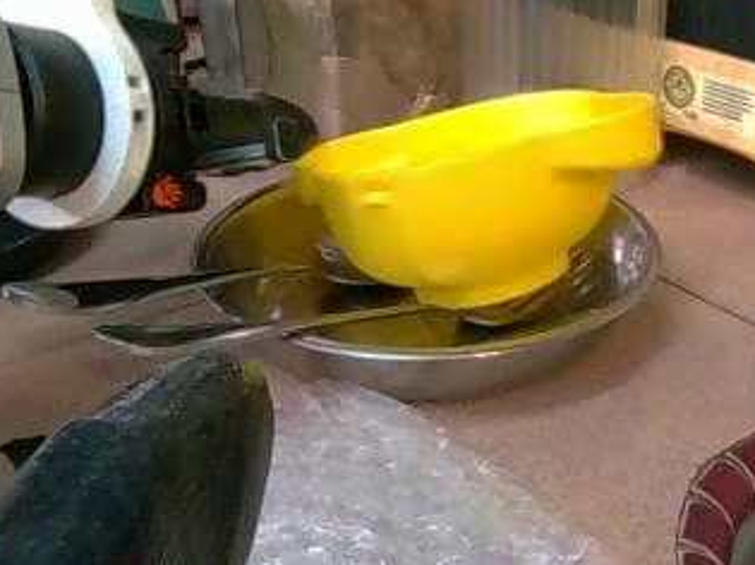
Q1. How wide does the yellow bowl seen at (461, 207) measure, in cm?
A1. It's about 10.1 centimeters across.

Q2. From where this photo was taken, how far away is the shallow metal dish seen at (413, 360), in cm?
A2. 27.7 centimeters.

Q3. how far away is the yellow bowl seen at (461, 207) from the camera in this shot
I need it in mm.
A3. 287 millimeters from the camera.

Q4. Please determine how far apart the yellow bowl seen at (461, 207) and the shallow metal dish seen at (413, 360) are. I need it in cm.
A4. Straight line: 4.9 centimeters.

